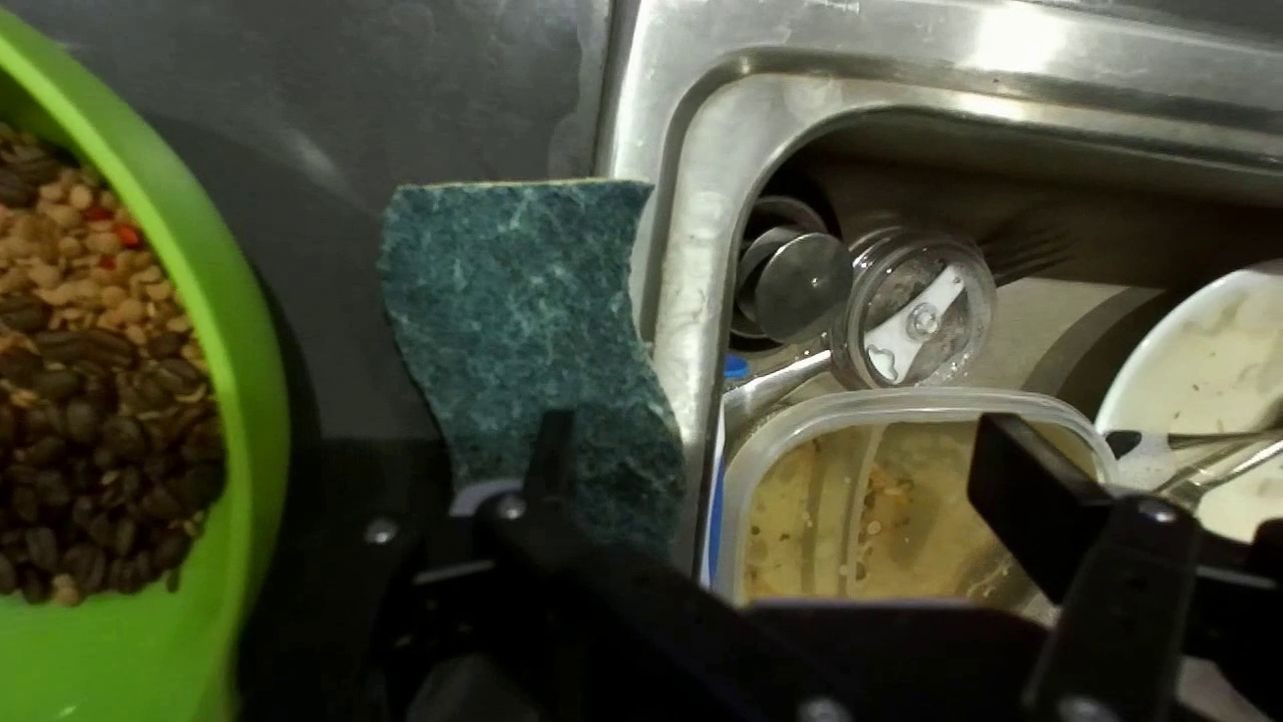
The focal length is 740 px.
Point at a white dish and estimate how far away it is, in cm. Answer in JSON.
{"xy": [1168, 342], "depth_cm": 38.2}
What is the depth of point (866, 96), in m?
0.218
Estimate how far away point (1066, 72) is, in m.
0.224
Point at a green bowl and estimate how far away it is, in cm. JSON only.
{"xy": [242, 342], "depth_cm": 12.9}
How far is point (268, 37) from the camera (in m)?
0.187
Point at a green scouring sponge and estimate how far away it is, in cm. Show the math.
Pixel: (520, 280)
Endpoints: (416, 385), (651, 358)
Size in pixels = sqrt((651 - 416)**2 + (385 - 358)**2) = 237 px
Actual size ~ 6.2 cm
Distance = focal length * actual size / size in pixels = 740 * 6.2 / 237 = 19.4 cm
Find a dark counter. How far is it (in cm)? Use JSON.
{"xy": [480, 80], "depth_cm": 19.8}
